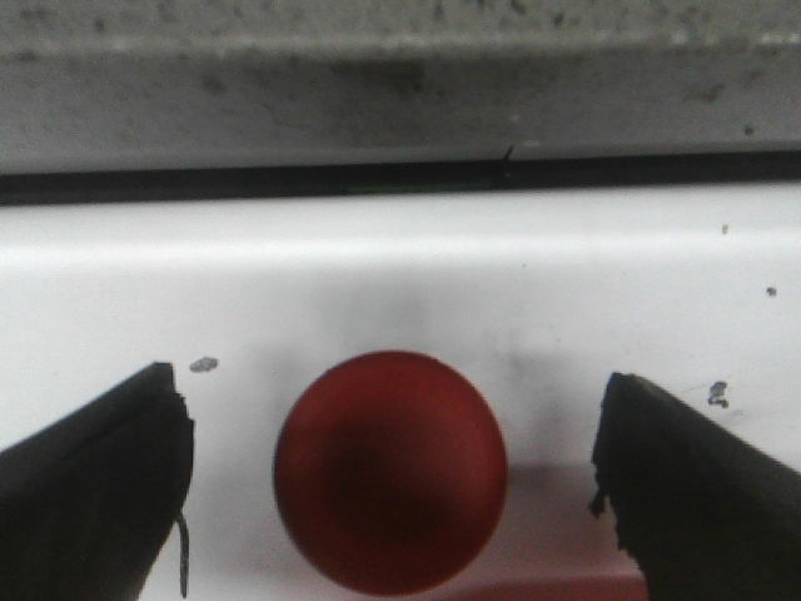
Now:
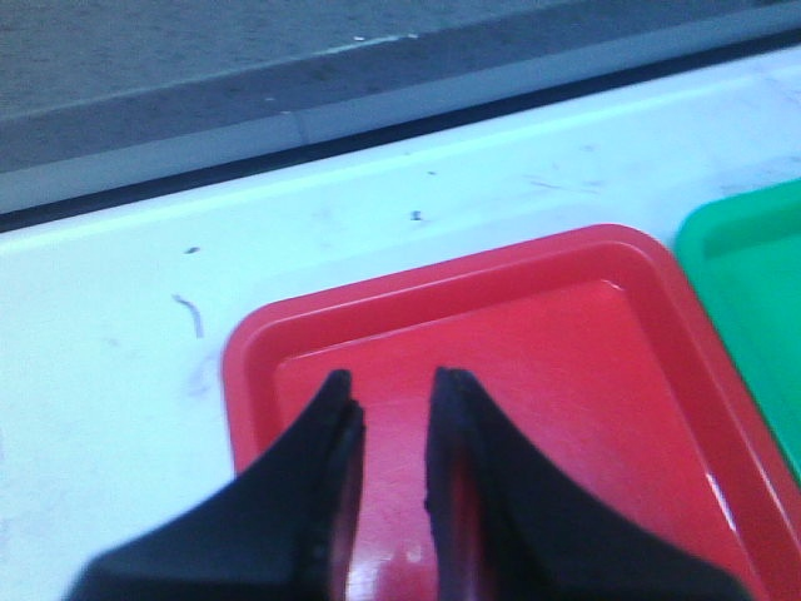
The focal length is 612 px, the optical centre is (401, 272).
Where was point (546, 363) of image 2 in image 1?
out of view
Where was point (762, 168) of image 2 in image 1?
out of view
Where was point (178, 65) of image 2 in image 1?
out of view
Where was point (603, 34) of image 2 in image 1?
out of view
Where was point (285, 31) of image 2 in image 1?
out of view
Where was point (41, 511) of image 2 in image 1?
out of view
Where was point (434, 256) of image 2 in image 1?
hidden
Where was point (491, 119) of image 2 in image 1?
out of view
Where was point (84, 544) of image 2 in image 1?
out of view
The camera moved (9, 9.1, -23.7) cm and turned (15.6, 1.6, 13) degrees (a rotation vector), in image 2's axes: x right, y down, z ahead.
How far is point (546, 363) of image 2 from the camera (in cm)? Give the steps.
Same point in image 1: out of view, so can't triangulate
Depth ≈ 36.1 cm
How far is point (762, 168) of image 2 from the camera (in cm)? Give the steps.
Same point in image 1: out of view, so can't triangulate
Depth ≈ 42.2 cm
